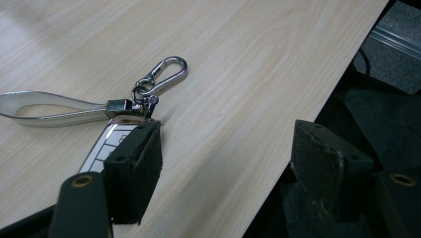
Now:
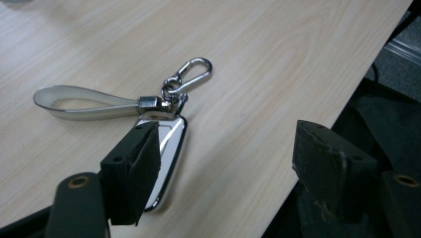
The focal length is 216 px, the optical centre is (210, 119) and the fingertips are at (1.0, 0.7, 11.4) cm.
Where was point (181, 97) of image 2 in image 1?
[151, 99]
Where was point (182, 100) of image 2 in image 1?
[152, 103]
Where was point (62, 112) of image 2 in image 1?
[28, 120]
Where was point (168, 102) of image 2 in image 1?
[139, 105]
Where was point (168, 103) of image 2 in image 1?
[139, 106]
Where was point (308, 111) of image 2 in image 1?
[288, 108]
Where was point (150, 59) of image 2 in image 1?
[122, 59]
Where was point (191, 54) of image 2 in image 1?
[165, 52]
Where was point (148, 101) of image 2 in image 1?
[117, 105]
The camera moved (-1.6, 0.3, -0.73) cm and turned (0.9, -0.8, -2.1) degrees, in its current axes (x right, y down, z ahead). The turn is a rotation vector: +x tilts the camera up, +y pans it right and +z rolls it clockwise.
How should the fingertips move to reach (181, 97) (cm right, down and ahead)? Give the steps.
In image 1: (151, 99)
Lens distortion: small
Corrected for the turn = (151, 99) rotated by (-0.9, 0.8, 2.1) degrees = (155, 100)
Parallax in x = 155 − 181 = -26 px
Pixels from centre = 155 − 210 = -55 px
Depth = (focal length × move right − pixels from centre × move ahead) / parallax = (216 × (-1.6) − (-55) × (-0.73)) / (-26) = (-345.6 − 40.15) / (-26) = -385.75 / (-26) = 14.8 cm
Right of the camera = (x − centre x) × depth / focal length = (181 − 210) × 14.8 / 216 = -2.0 cm
Down from the camera = (y − centre y) × depth / focal length = (97 − 119) × 14.8 / 216 = -1.5 cm
From the fingertips = (right, down, depth) − fingertips = (-2.0, -1.5, 14.8) − (1.0, 0.7, 11.4) = (-3.0, -2.2, 3.4) cm
Between the fingers? no
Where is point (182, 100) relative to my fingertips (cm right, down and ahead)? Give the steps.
In image 1: (152, 103)
Lens distortion: small
Corrected for the turn = (152, 103) rotated by (-0.9, 0.8, 2.1) degrees = (156, 104)
Parallax in x = 156 − 182 = -26 px
Pixels from centre = 156 − 210 = -54 px
Depth = (focal length × move right − pixels from centre × move ahead) / parallax = (216 × (-1.6) − (-54) × (-0.73)) / (-26) = (-345.6 − 39.42) / (-26) = -385.02 / (-26) = 14.8 cm
Right of the camera = (x − centre x) × depth / focal length = (182 − 210) × 14.8 / 216 = -1.9 cm
Down from the camera = (y − centre y) × depth / focal length = (100 − 119) × 14.8 / 216 = -1.3 cm
From the fingertips = (right, down, depth) − fingertips = (-1.9, -1.3, 14.8) − (1.0, 0.7, 11.4) = (-2.9, -2.0, 3.4) cm
Between the fingers? no
